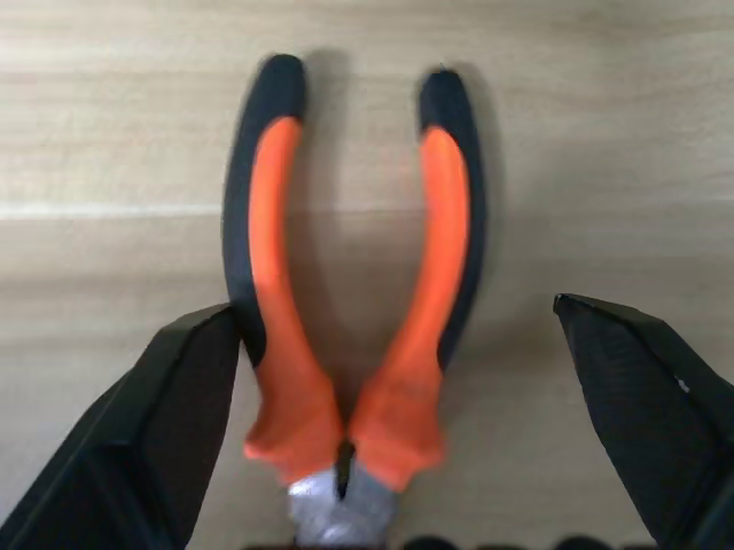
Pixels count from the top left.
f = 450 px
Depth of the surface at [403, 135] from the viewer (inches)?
Looking through the camera, the surface at [403, 135] is about 4 in away.

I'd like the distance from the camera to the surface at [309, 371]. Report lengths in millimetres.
The surface at [309, 371] appears at a camera distance of 93 mm.

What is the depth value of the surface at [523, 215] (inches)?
The estimated depth of the surface at [523, 215] from the camera is 4 in.

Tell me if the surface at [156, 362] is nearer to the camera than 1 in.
no

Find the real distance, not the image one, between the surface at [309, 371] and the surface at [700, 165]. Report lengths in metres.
The actual distance between the surface at [309, 371] and the surface at [700, 165] is close to 0.12 m.

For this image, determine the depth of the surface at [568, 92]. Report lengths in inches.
The surface at [568, 92] is at a depth of 5 in.

